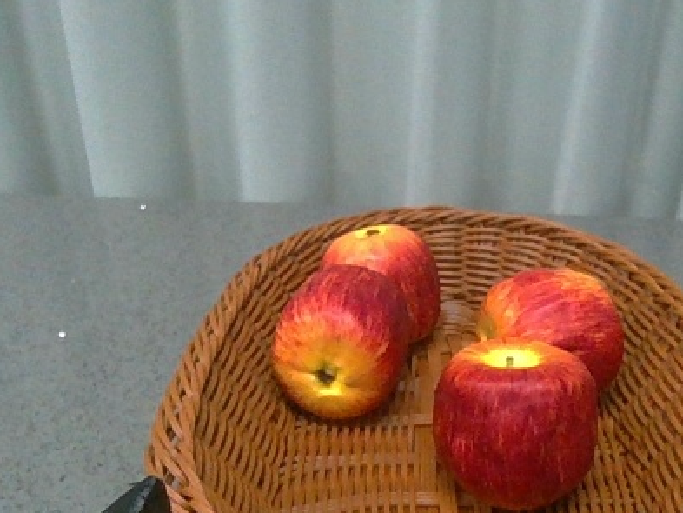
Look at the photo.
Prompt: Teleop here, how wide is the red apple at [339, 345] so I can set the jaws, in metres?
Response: It's about 0.063m across.

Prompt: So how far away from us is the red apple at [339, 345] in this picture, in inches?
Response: Roughly 12.4in.

